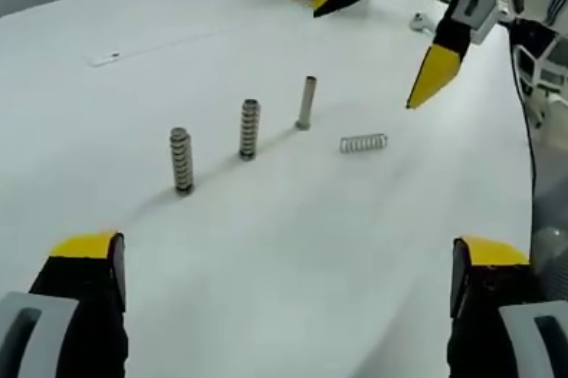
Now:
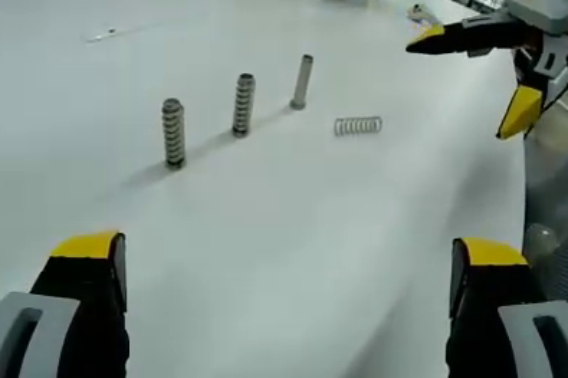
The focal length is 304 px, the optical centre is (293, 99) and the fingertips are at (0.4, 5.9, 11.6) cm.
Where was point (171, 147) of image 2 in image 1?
[180, 174]
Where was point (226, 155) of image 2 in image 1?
[234, 180]
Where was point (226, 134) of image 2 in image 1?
[233, 158]
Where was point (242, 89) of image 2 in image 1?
[247, 114]
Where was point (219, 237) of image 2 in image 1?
[228, 260]
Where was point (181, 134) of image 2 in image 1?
[189, 161]
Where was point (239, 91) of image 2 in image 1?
[244, 116]
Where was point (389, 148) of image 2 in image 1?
[395, 165]
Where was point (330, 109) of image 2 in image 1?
[334, 129]
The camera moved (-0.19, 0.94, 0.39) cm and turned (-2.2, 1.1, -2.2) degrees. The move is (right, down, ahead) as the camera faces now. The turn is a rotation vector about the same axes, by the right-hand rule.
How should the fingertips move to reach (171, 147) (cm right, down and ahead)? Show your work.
In image 1: (180, 174)
Lens distortion: too large to triangulate
Depth ≈ 20.8 cm
Right of the camera ≈ -8.9 cm
Down from the camera ≈ 3.5 cm
From the fingertips = (right, down, depth) - fingertips = (-8.9, 3.5, 20.8) - (0.4, 5.9, 11.6) = (-9.3, -2.4, 9.2) cm
Between the fingers? no
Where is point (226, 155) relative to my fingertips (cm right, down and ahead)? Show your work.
In image 1: (234, 180)
Lens distortion: small
With the camera's turn undone = (234, 180) rotated by (2.2, -1.1, 2.2) degrees = (226, 166)
Disparity in y = 166 - 155 = 11 px
Pixels from centre = 166 - 99 = 67 px
Depth = (focal length · move down - pixels from centre · move ahead) / disparity = (304 · 0.94 - 67 · 0.39) / 11 = (285.76 - 26.13) / 11 = 259.63 / 11 = 23.6 cm
Right of the camera ≈ -5.4 cm
Down from the camera ≈ 4.5 cm
From the fingertips = (right, down, depth) - fingertips = (-5.4, 4.5, 23.6) - (0.4, 5.9, 11.6) = (-5.8, -1.4, 12.0) cm
Between the fingers? no
